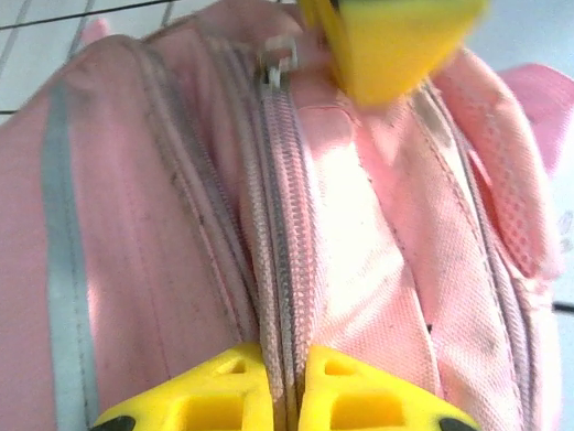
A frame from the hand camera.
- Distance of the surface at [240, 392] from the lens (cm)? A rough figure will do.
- From the viewpoint of this photo, the surface at [240, 392] is 7 cm away.
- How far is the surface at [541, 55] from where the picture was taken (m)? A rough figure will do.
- The estimated depth of the surface at [541, 55] from the camera is 0.22 m.
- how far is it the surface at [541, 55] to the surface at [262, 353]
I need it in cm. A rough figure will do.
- As the crow flies, the surface at [541, 55] to the surface at [262, 353] is 22 cm.
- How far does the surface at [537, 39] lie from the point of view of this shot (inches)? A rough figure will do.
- Looking through the camera, the surface at [537, 39] is about 9 in away.
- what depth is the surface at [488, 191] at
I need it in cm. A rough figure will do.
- The range from the camera to the surface at [488, 191] is 13 cm.
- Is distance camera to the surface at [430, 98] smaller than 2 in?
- no
